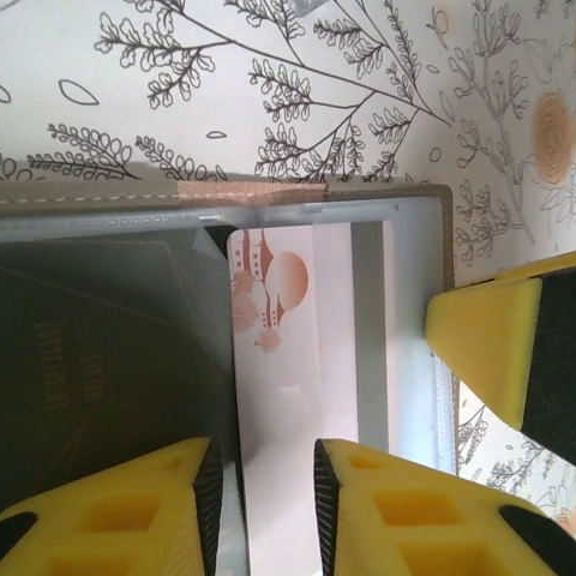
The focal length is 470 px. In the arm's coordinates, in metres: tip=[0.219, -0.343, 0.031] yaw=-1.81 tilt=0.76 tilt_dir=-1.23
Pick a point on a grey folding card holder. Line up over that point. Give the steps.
Grey folding card holder: at (51, 384)
Spot straight below the gripper: (226, 438)
Gap right in the picture ≈ -0.037 m
Gap up in the picture ≈ 0.019 m
Picture right, in the arm's axes = (cos(yaw), sin(yaw)) = (cos(-1.81), sin(-1.81)) = (-0.237, -0.972)
Picture up, in the arm's axes = (-sin(yaw), cos(yaw)) = (0.972, -0.237)
Move = gap right · picture right + gap up · picture up = -0.037 · (-0.237, -0.972) + 0.019 · (0.972, -0.237) = (0.027, 0.031) m
Goal = tip + move = (0.219, -0.343) + (0.027, 0.031) = (0.246, -0.312) m
Length of the move = √(0.027² + 0.031²) = 0.041 m
Lined up already (within 0.02 m)? 0.041 ≥ 0.02, so no
